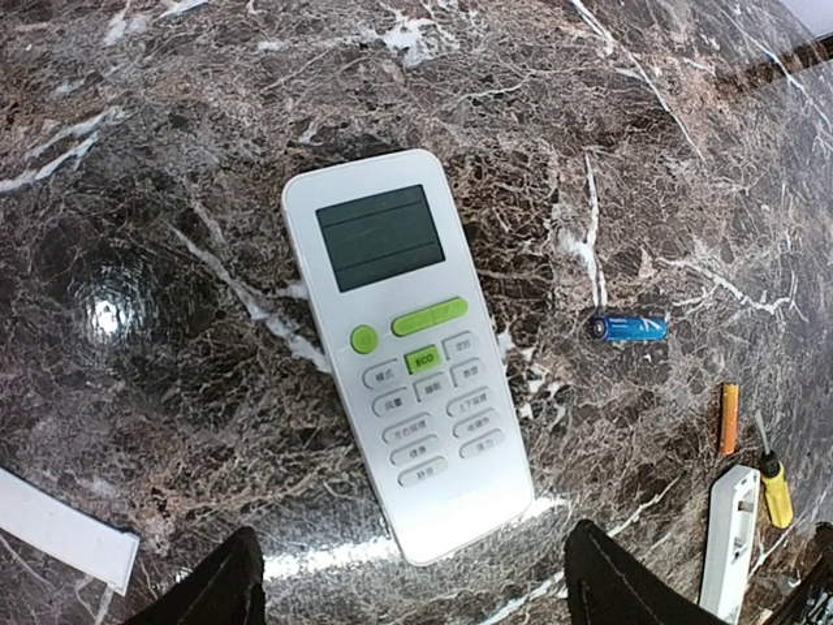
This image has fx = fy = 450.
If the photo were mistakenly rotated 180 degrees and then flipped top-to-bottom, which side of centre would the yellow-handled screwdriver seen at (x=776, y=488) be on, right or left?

left

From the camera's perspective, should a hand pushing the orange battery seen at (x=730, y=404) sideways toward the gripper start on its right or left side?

right

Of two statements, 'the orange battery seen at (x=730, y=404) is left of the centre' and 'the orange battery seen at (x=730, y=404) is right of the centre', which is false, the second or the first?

the first

